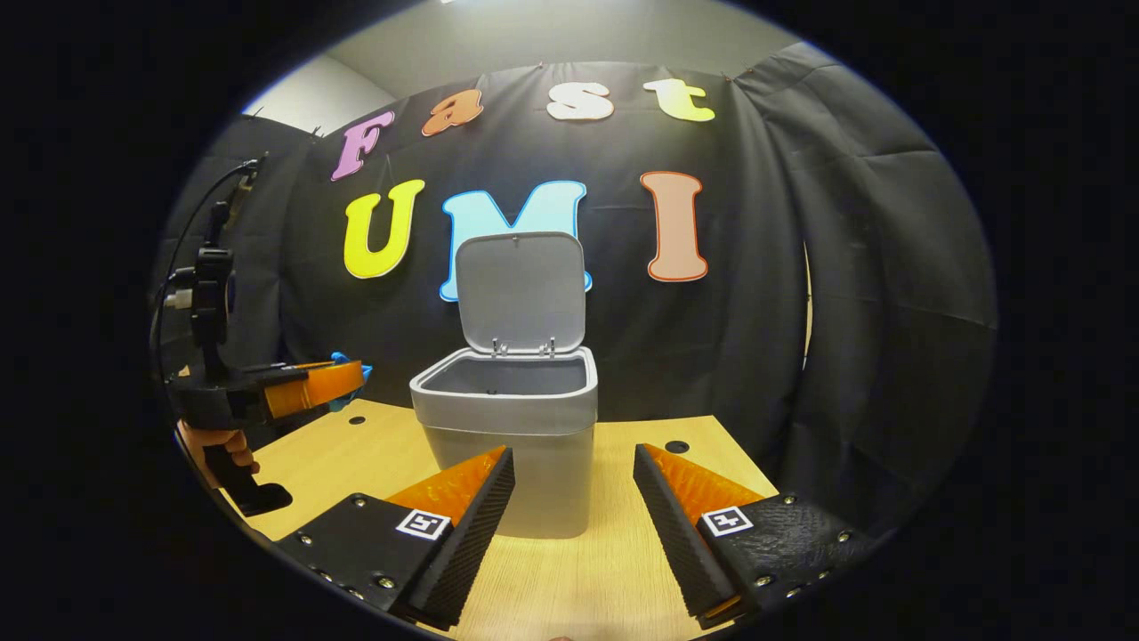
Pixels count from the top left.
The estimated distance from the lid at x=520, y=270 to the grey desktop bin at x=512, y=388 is 21.2 cm.
